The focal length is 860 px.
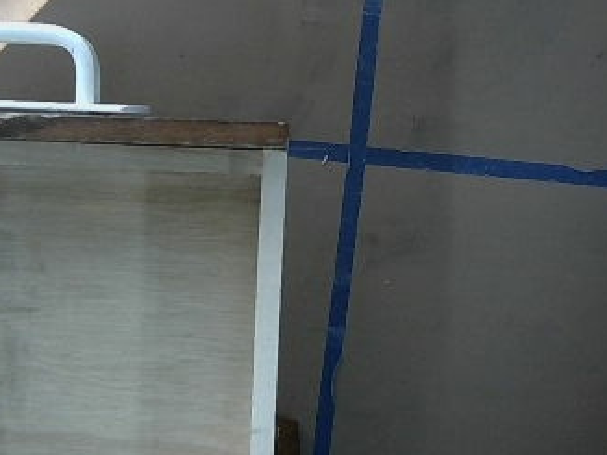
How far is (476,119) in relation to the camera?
465 millimetres

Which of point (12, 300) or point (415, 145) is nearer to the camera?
point (12, 300)

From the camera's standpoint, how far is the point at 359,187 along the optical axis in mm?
474

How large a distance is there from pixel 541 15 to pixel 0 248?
0.968ft

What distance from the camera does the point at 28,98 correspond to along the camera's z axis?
460mm

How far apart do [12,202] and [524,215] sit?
0.891 feet

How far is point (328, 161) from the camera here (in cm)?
47.0

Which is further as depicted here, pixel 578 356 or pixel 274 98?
pixel 578 356

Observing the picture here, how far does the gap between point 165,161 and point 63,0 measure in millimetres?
183

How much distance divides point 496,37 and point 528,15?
20mm

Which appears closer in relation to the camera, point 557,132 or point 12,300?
point 12,300

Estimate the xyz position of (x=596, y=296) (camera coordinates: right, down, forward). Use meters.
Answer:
(0.164, 0.038, 0.491)

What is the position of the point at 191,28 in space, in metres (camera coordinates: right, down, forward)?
(-0.060, -0.106, 0.451)

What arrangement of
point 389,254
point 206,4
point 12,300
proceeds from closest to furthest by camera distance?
point 12,300
point 206,4
point 389,254

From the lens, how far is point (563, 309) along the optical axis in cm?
49.3

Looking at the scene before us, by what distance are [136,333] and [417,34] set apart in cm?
21.5

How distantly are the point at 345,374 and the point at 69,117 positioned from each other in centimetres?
26.2

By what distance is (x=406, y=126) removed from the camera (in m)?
0.466

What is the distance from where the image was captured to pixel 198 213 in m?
0.366

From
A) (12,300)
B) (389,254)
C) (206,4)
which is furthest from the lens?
(389,254)

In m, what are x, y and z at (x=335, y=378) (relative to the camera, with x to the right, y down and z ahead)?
(0.018, 0.086, 0.502)

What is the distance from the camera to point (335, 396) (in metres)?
0.505

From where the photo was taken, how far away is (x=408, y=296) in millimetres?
490
